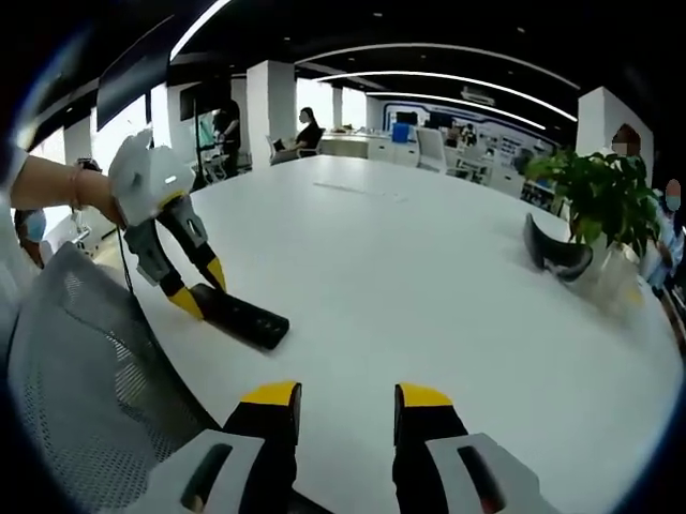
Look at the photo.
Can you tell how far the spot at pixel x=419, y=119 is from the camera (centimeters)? 453.6
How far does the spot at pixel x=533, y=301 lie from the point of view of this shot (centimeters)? 24.8
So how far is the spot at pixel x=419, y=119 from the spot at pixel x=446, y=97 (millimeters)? 985
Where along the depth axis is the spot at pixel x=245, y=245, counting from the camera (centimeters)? 35.9
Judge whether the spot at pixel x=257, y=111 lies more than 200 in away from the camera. Nope
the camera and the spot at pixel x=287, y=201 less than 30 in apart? Yep
